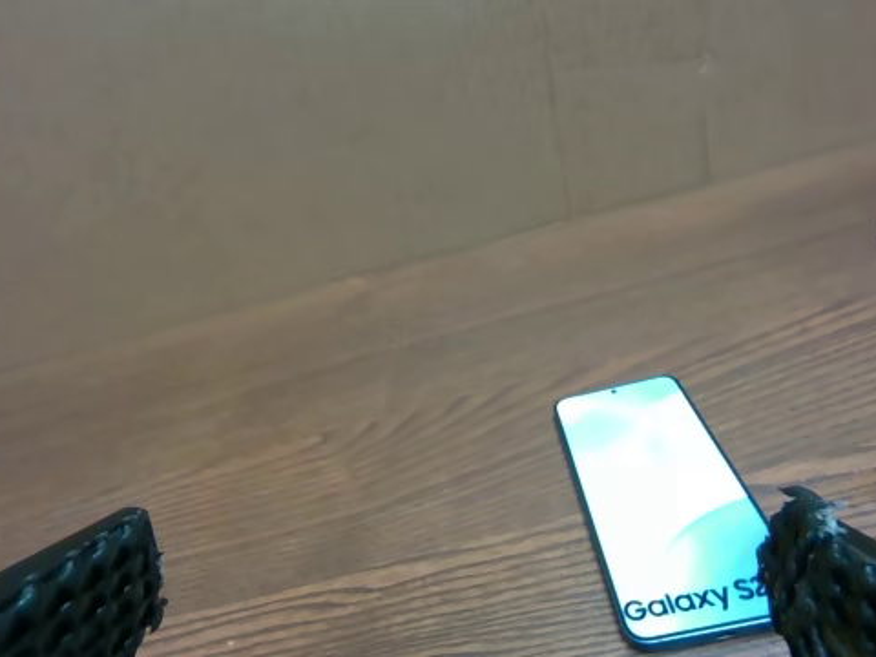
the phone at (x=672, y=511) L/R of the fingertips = Right.
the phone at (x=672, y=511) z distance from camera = 27.7 centimetres.
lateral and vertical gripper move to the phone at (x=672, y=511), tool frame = 10.8 centimetres to the right; 12.6 centimetres down.
